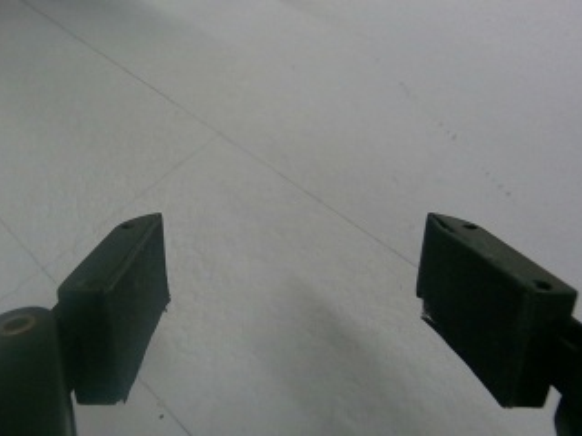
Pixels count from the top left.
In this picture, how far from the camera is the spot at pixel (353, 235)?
Approximately 15.7 centimeters.
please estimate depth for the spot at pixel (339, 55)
Approximately 21.9 centimeters.
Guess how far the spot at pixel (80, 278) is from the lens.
Approximately 6.7 centimeters.
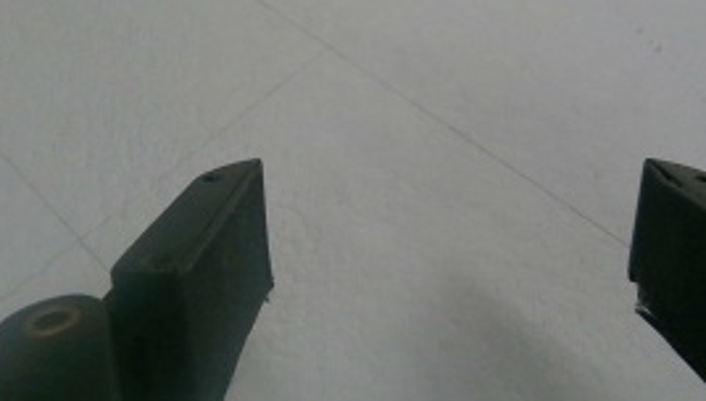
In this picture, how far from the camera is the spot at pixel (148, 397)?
Approximately 7.5 centimeters.
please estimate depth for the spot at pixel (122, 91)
Approximately 18.3 centimeters.
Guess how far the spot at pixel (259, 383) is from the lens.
Approximately 13.6 centimeters.
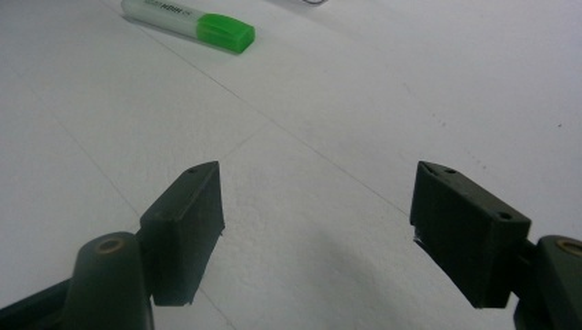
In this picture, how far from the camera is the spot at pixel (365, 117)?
Approximately 19.1 centimeters.
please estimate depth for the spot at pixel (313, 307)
Approximately 12.8 centimeters.
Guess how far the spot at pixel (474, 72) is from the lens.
Approximately 21.6 centimeters.
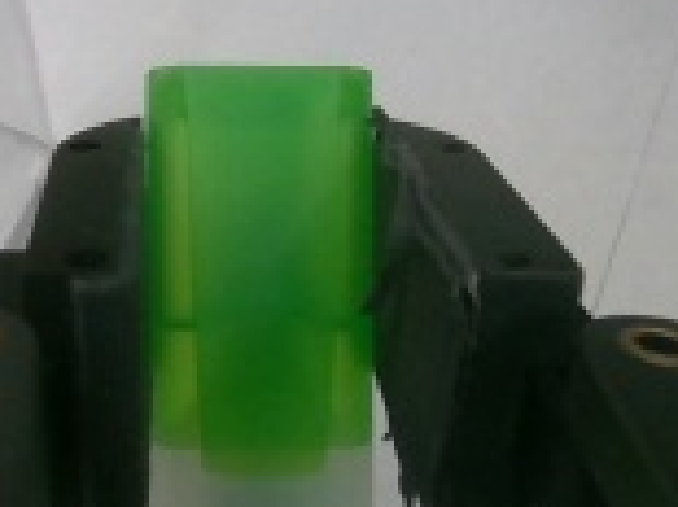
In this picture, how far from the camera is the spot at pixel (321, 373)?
Approximately 8.7 centimeters.
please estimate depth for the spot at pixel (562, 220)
Approximately 22.8 centimeters.
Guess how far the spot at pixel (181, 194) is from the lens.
Approximately 8.8 centimeters.
